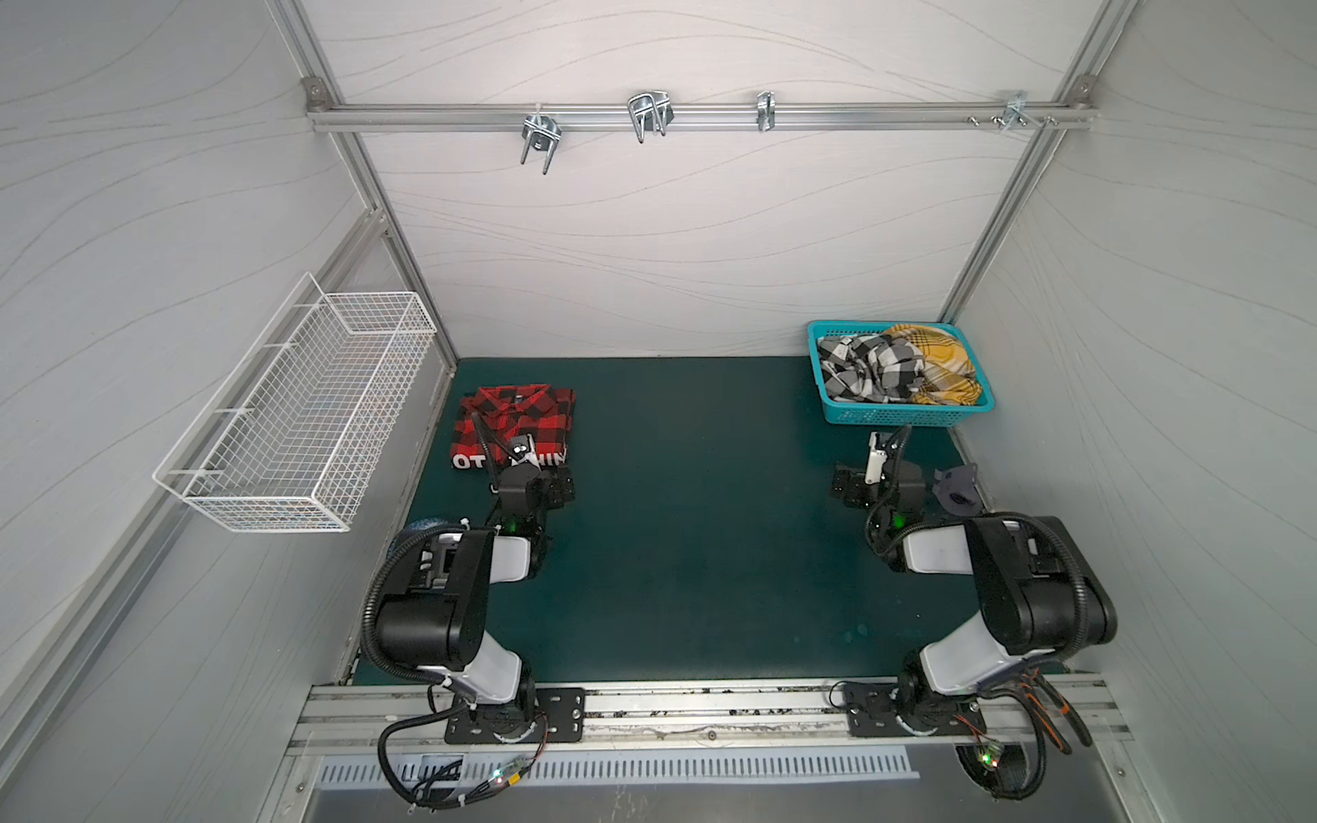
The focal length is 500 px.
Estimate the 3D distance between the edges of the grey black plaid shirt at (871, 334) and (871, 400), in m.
0.156
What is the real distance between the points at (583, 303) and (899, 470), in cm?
73.8
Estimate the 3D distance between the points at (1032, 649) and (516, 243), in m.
1.033
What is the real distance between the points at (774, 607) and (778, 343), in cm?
65.5
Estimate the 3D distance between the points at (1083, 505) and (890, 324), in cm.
54.7
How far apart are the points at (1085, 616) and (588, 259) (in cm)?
96.7
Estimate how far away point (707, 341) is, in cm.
127.4
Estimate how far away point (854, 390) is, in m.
1.094
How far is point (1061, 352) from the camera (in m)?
0.862
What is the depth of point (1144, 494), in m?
0.710
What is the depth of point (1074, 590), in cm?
44.4
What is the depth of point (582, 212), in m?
0.982
